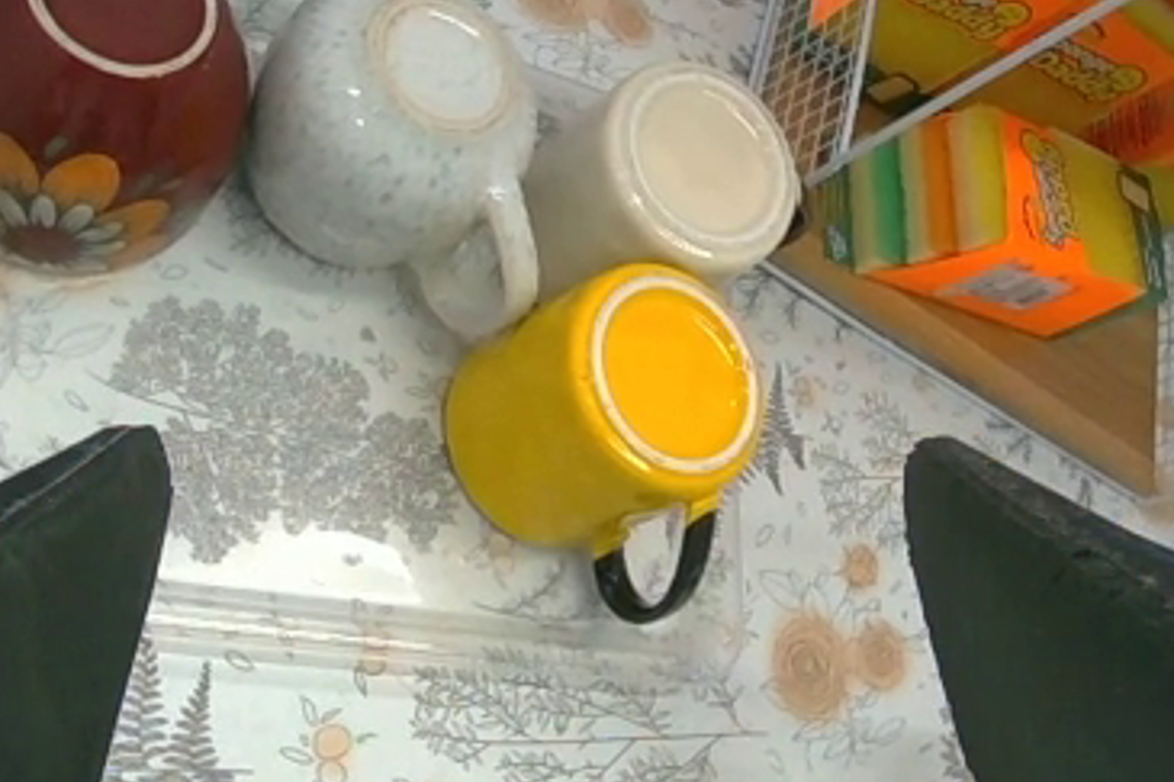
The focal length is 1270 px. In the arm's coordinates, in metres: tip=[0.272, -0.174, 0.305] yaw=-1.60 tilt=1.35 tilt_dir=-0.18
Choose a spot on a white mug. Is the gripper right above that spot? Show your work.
White mug: pixel (384, 117)
Where the gripper would land: (5, 705)
Error right in the image ~ 0.064 m
Error up in the image ~ 0.174 m
Image right, in the arm's axes = (cos(yaw), sin(yaw)) = (cos(-1.60), sin(-1.60)) = (-0.029, -1.000)
Image up, in the arm's axes = (-sin(yaw), cos(yaw)) = (1.000, -0.029)
Move = error right * image right + error up * image up = 0.064 * (-0.029, -1.000) + 0.174 * (1.000, -0.029) = (0.172, -0.069) m
Target = tip + move = (0.272, -0.174) + (0.172, -0.069) = (0.444, -0.243) m
Distance to move = sqrt(0.172**2 + (-0.069)**2) = 0.185 m
Lined up (within 0.02 m)? 0.185 >= 0.02, so no
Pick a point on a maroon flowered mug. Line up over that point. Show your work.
Maroon flowered mug: pixel (72, 78)
Where the gripper would land: (5, 705)
Error right in the image ~ -0.028 m (measured in the arm's xy plane; from this camera angle, the point appears right of the landing spot)
Error up in the image ~ 0.159 m
Image right, in the arm's axes = (cos(yaw), sin(yaw)) = (cos(-1.60), sin(-1.60)) = (-0.029, -1.000)
Image up, in the arm's axes = (-sin(yaw), cos(yaw)) = (1.000, -0.029)
Move = error right * image right + error up * image up = -0.028 * (-0.029, -1.000) + 0.159 * (1.000, -0.029) = (0.160, 0.023) m
Target = tip + move = (0.272, -0.174) + (0.160, 0.023) = (0.432, -0.151) m
Distance to move = sqrt(0.160**2 + 0.023**2) = 0.162 m
Already lined up (within 0.02 m)? 0.162 >= 0.02, so no
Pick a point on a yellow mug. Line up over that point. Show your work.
Yellow mug: pixel (603, 400)
Where the gripper would land: (5, 705)
Error right in the image ~ 0.145 m
Error up in the image ~ 0.096 m
Image right, in the arm's axes = (cos(yaw), sin(yaw)) = (cos(-1.60), sin(-1.60)) = (-0.029, -1.000)
Image up, in the arm's axes = (-sin(yaw), cos(yaw)) = (1.000, -0.029)
Move = error right * image right + error up * image up = 0.145 * (-0.029, -1.000) + 0.096 * (1.000, -0.029) = (0.092, -0.148) m
Target = tip + move = (0.272, -0.174) + (0.092, -0.148) = (0.364, -0.322) m
Distance to move = sqrt(0.092**2 + (-0.148)**2) = 0.174 m
Already lined up (within 0.02 m)? 0.174 >= 0.02, so no
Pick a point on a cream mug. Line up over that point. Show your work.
Cream mug: pixel (667, 168)
Where the gripper would land: (5, 705)
Error right in the image ~ 0.170 m
Error up in the image ~ 0.186 m
Image right, in the arm's axes = (cos(yaw), sin(yaw)) = (cos(-1.60), sin(-1.60)) = (-0.029, -1.000)
Image up, in the arm's axes = (-sin(yaw), cos(yaw)) = (1.000, -0.029)
Move = error right * image right + error up * image up = 0.170 * (-0.029, -1.000) + 0.186 * (1.000, -0.029) = (0.181, -0.175) m
Target = tip + move = (0.272, -0.174) + (0.181, -0.175) = (0.453, -0.349) m
Distance to move = sqrt(0.181**2 + (-0.175)**2) = 0.252 m
Already lined up (within 0.02 m)? 0.252 >= 0.02, so no
